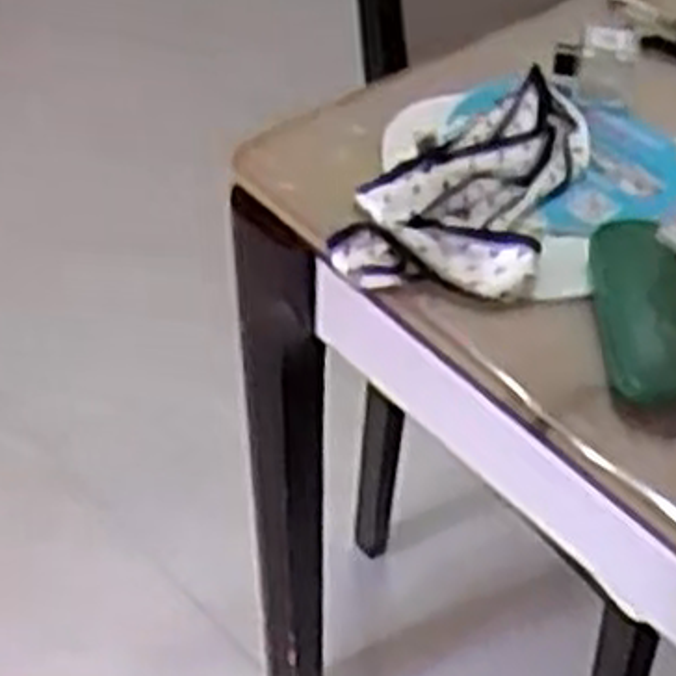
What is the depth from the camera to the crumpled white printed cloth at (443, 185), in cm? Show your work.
Opposite edges: (342, 277), (579, 112)
Real size across the view ≈ 20.6 cm
Size in pixels = sqrt((579 - 342)^2 + (277 - 112)^2) = 289 px
Focal length ≈ 1380 px
Depth = focal length * real size / size in pixels = 1380 * 20.6 / 289 = 98.4 cm
